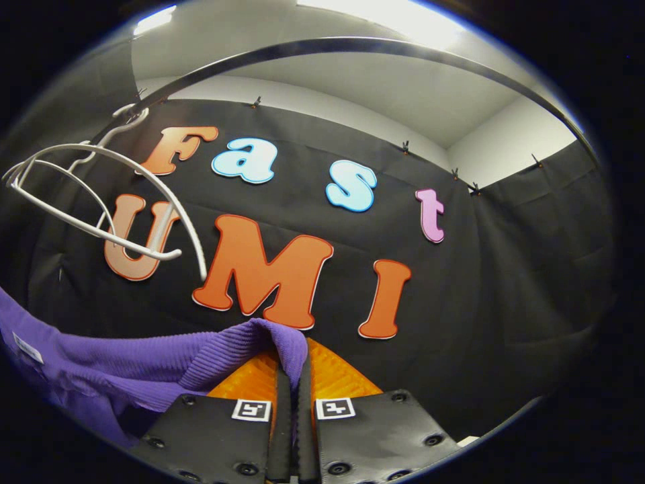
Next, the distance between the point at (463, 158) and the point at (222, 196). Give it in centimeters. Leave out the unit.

227.8

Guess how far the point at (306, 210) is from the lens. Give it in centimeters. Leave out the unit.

71.4

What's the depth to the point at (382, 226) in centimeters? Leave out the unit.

78.2

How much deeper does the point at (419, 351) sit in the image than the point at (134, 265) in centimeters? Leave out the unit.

15.5

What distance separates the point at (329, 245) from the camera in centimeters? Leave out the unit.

69.6

